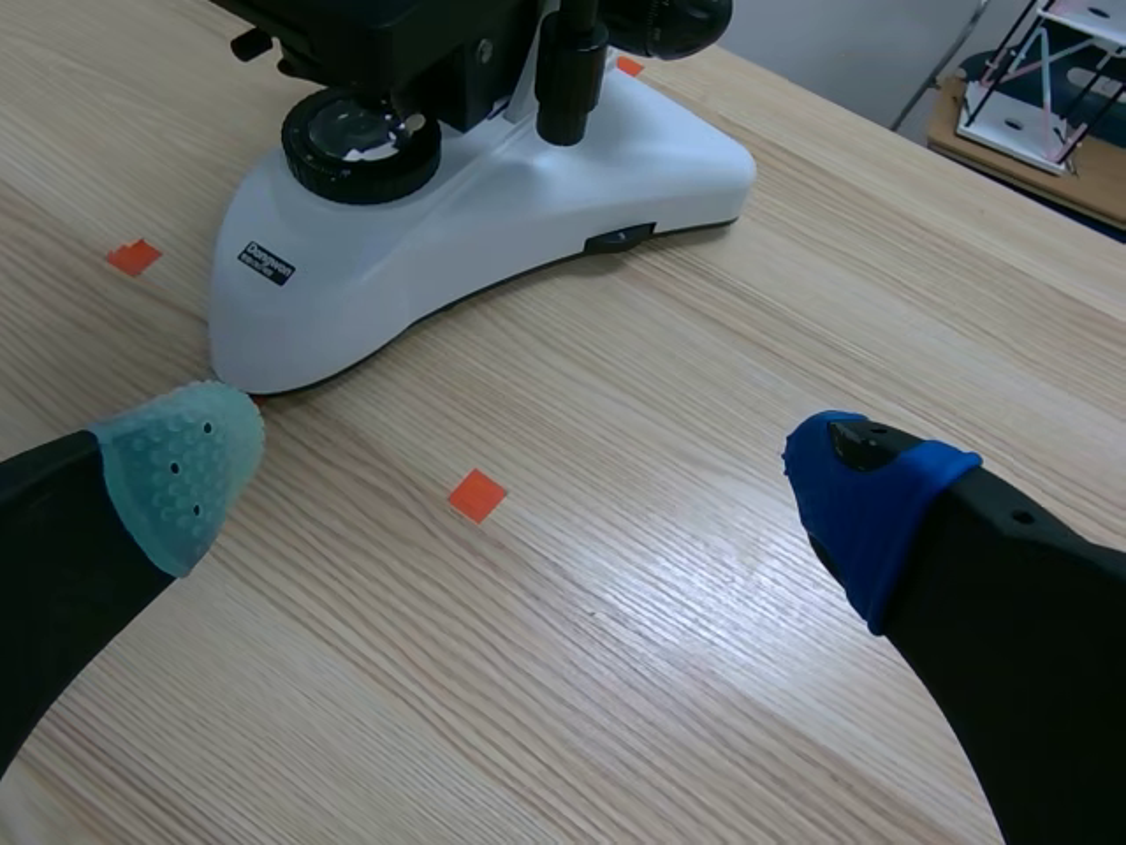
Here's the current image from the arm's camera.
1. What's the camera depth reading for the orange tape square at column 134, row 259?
The camera is 338 millimeters from the orange tape square at column 134, row 259.
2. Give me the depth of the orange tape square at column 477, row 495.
Maybe 301 millimeters.
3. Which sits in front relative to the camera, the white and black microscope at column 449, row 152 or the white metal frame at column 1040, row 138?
Closer: the white and black microscope
